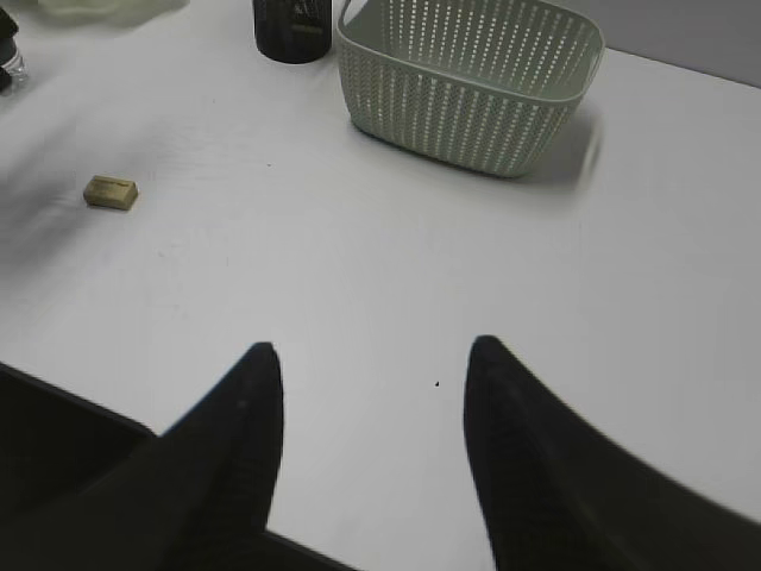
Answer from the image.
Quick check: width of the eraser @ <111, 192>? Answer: Something like 0.024 metres.
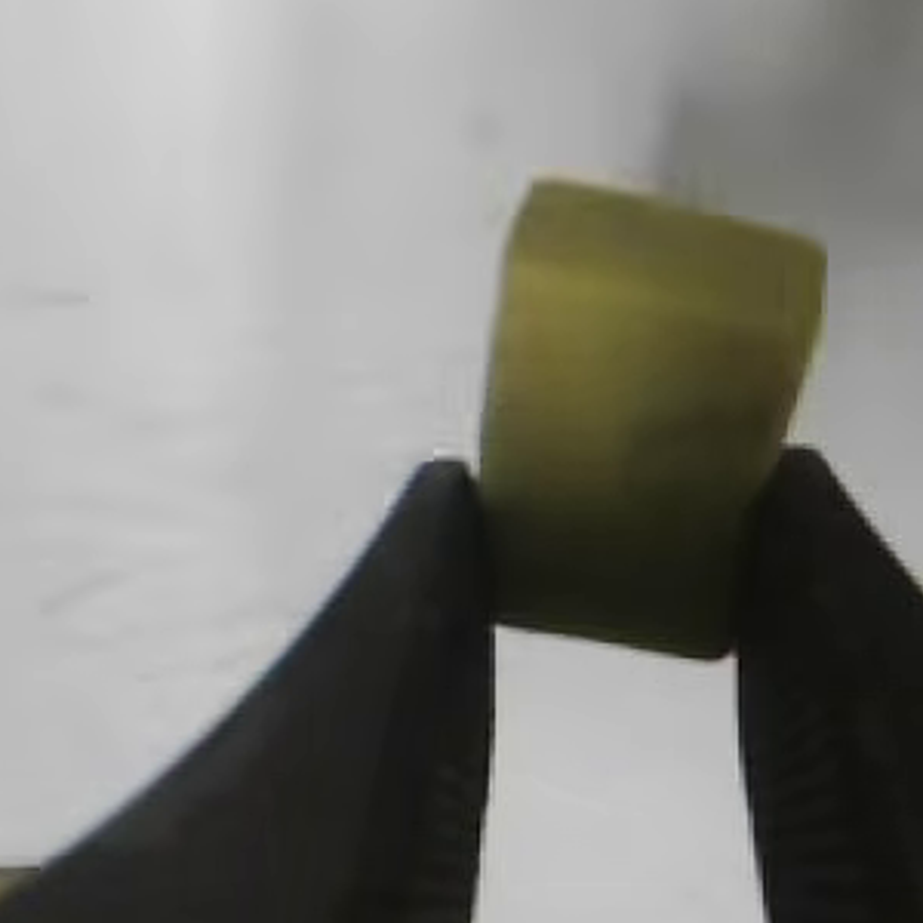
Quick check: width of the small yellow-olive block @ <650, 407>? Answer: Something like 0.021 metres.
